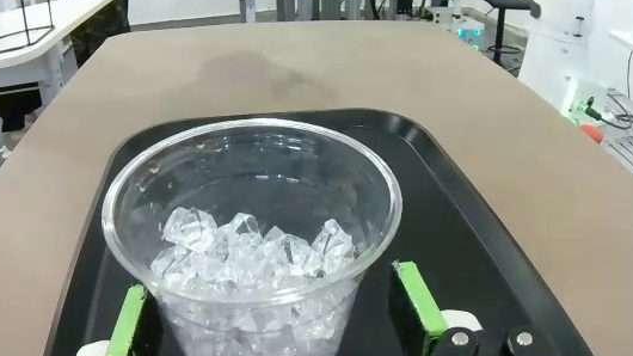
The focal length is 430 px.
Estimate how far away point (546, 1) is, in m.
0.557
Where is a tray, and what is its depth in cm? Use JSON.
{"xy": [452, 234], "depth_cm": 26.4}
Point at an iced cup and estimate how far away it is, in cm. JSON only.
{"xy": [260, 350], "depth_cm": 12.6}
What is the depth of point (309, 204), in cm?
16.7
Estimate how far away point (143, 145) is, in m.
0.351
